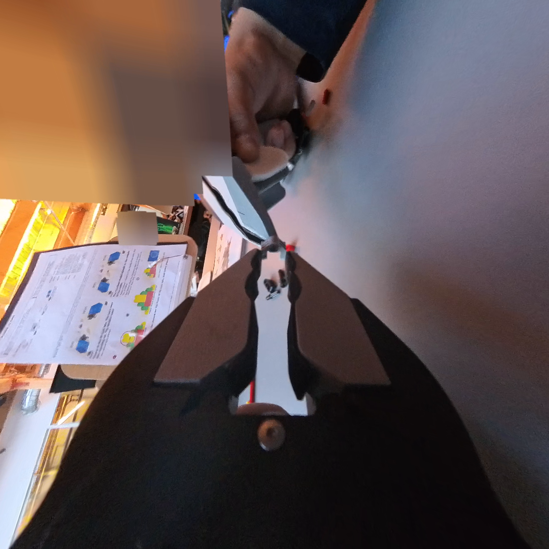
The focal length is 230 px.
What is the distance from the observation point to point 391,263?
5.37 inches

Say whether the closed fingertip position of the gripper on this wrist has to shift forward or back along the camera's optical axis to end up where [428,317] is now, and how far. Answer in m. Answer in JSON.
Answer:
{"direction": "back", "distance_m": 0.041}

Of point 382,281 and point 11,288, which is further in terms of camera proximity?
point 11,288

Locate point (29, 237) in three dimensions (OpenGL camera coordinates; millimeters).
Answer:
(-5200, 792, -4891)

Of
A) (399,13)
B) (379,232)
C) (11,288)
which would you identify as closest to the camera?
(379,232)

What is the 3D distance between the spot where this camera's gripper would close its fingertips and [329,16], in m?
0.206

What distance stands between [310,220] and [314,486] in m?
0.206

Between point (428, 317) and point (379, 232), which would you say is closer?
point (428, 317)

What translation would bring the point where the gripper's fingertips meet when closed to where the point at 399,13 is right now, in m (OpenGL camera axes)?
(0.094, 0.181, -0.021)

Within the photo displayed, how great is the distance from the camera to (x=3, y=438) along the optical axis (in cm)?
468.5

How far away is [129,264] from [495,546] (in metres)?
0.649

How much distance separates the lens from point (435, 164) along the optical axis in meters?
0.125

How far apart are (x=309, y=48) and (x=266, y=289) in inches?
9.28

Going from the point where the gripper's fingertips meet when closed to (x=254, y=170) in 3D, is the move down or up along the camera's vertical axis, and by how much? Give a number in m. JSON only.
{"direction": "up", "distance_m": 0.058}

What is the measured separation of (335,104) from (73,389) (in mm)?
1761

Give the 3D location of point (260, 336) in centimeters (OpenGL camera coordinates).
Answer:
(-1.6, -7.3, -26.9)

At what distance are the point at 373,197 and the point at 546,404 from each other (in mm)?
129

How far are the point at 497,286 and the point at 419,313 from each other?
32 mm

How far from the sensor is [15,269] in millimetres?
4727

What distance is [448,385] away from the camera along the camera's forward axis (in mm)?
99

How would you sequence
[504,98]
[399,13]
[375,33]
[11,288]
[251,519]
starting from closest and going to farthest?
[251,519], [504,98], [399,13], [375,33], [11,288]

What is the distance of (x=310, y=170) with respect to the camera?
24.8 cm

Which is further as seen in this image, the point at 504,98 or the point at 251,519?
the point at 504,98

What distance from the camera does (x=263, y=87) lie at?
192 millimetres

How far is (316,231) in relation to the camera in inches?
8.33

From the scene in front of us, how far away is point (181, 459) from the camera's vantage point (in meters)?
0.046

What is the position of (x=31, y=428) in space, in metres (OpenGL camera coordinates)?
(-5.158, -3.276, -4.891)
